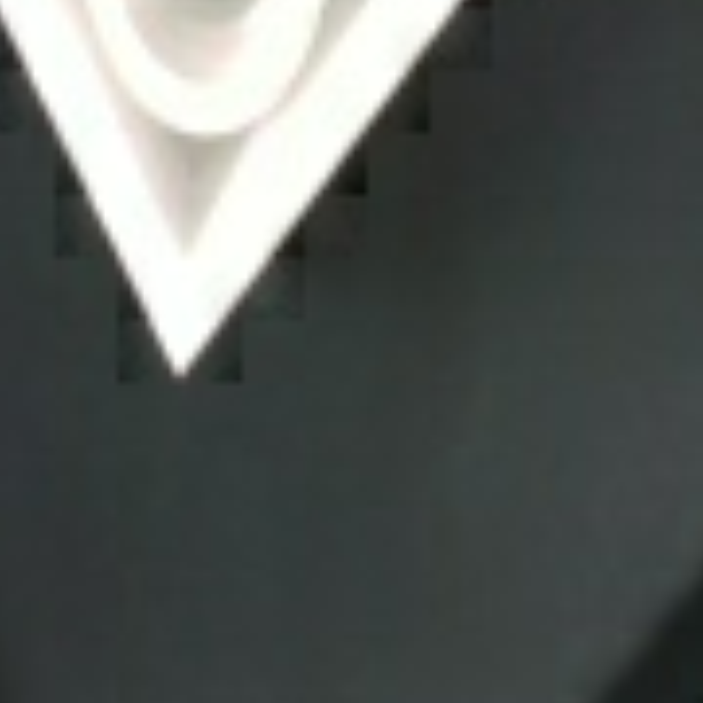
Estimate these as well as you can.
Q: Checking: how far is the spot at pixel <74, 644> from the spot at pixel <331, 620>, in m? Tell me briefly.
A: Roughly 0.042 m in a straight line.
Q: From the camera's point of view, is the spot at pixel <644, 558> more than 0.42 m away? Write 1 for yes and 0 for no.
A: 0
Q: How far into the scene is the spot at pixel <589, 535>, counting from the camera, in m? Tell me briefly.
A: About 0.204 m from the camera.
Q: What's the distance to the spot at pixel <675, 50> from the camera position, in m? Answer in a sentence.
A: The depth is 0.190 m.
Q: How much distance separates the camera from the spot at pixel <331, 620>, in m? Tell me briefly.
A: 0.204 m or so.
Q: So how far away from us is the spot at pixel <652, 550> in this picture, in m? Answer in a sentence.
A: The depth is 0.205 m.
Q: Where along the depth axis is the spot at pixel <66, 183>, counting from the camera, in m? Tell me briefly.
A: Close to 0.186 m.
Q: Is the spot at pixel <74, 644> more distant from the camera than 0.3 m? Write 1 for yes and 0 for no.
A: 0
